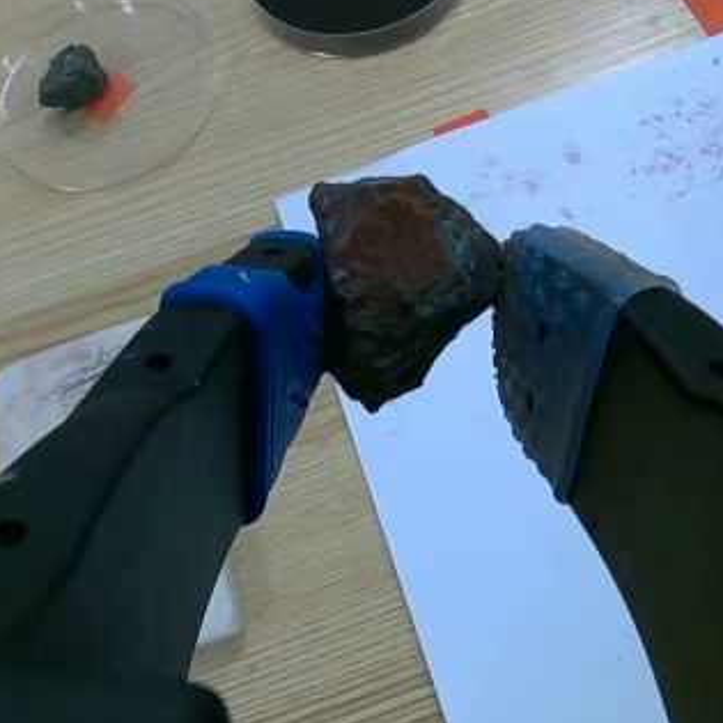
Tell me how far into the scene the dark reddish-brown mineral at (411, 262) sits, measured from the camera. [inches] Answer in JSON.
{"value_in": 4.9}
How broad is the dark reddish-brown mineral at (411, 262) (inches)? Answer in JSON.
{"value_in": 1.0}
